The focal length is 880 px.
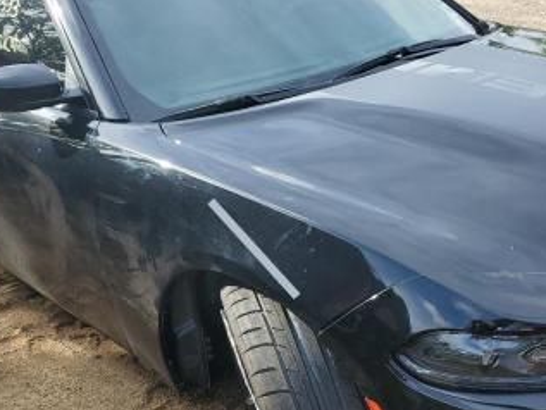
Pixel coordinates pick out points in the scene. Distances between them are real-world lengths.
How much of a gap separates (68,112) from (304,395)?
1172 mm

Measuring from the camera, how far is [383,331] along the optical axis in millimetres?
1805

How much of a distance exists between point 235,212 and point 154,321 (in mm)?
591

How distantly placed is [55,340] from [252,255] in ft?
5.47

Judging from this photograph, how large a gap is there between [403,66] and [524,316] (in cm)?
128

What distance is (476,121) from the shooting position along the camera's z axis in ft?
7.49

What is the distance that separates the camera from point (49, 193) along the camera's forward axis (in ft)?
9.33

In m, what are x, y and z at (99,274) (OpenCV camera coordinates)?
(-0.53, 0.22, 2.75)

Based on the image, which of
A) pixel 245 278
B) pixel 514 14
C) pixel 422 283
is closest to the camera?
pixel 422 283

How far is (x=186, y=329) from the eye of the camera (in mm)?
2546

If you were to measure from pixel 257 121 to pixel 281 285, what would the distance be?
1.98ft

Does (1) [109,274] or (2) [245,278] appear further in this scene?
(1) [109,274]

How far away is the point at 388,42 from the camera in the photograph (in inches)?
116

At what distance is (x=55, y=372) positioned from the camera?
10.6 ft

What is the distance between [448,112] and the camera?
235 centimetres

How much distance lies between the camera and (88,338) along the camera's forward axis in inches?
136

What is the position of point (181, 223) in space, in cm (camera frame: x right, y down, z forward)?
(-23, 5, 228)

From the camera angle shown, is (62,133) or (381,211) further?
(62,133)

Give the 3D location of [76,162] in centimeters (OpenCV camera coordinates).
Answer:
(-58, -12, 265)

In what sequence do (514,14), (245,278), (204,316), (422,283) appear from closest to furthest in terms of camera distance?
(422,283) < (245,278) < (204,316) < (514,14)

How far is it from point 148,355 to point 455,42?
1.49m

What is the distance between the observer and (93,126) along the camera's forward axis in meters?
2.58

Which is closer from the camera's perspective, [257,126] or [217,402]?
[257,126]
